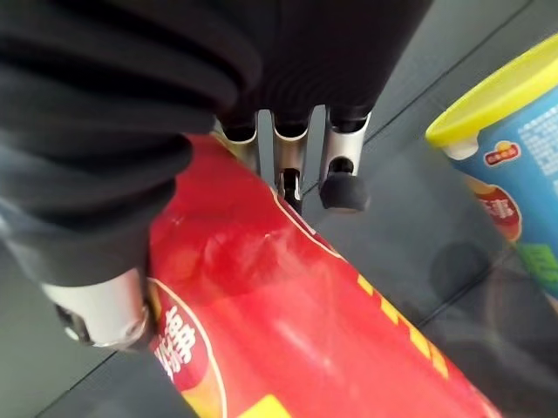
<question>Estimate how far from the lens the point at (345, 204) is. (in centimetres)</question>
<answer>12.3 cm</answer>
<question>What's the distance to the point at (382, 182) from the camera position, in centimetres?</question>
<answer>33.5 cm</answer>
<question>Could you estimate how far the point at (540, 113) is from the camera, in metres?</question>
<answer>0.120 m</answer>
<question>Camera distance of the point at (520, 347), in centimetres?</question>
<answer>28.2 cm</answer>
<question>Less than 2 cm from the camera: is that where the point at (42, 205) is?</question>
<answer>nope</answer>
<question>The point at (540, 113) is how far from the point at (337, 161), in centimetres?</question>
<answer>9.0 cm</answer>
